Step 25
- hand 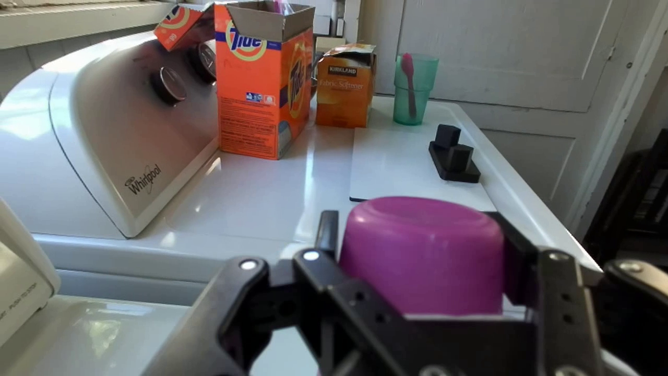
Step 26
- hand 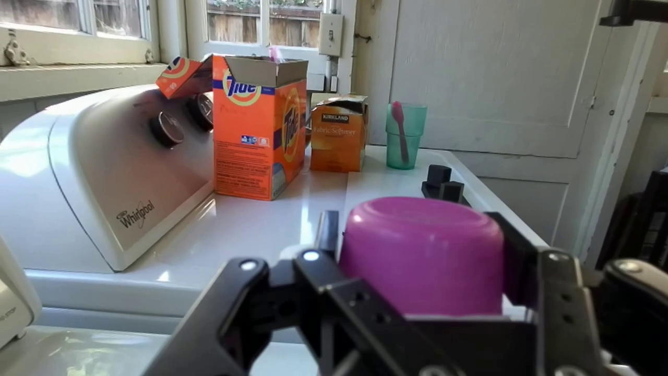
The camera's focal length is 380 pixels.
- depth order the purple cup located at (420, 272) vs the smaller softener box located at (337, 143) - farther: the smaller softener box
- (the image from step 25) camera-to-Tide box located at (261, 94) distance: 569 mm
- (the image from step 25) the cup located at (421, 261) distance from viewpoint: 122 mm
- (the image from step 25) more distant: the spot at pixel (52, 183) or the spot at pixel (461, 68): the spot at pixel (461, 68)
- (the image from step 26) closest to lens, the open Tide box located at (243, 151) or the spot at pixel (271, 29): the open Tide box located at (243, 151)
